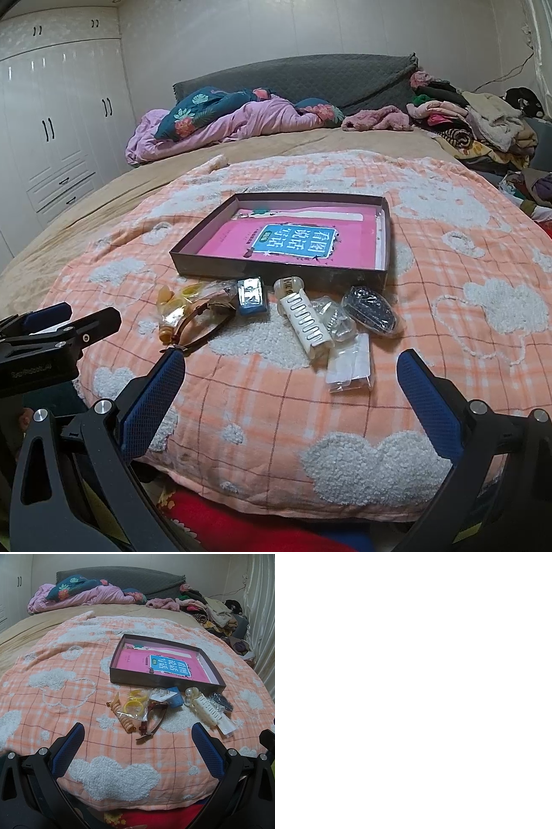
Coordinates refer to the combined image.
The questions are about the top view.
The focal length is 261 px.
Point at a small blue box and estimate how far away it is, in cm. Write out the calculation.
Location: (253, 295)
Opposite edges: (238, 298), (265, 294)
Apparent size = √((265 − 238)² + (298 − 294)²) = 27 px
Physical size ≈ 3.2 cm
Distance from the camera = focal length × physical size / apparent size = 261 × 3.2 / 27 = 30.9 cm
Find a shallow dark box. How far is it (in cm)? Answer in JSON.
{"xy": [260, 265], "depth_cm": 31.7}
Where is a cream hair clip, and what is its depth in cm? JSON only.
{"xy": [304, 322], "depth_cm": 25.2}
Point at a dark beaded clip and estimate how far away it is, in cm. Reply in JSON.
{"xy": [372, 309], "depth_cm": 26.0}
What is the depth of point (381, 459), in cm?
17.4
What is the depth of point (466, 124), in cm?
115.5
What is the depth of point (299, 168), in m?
0.74
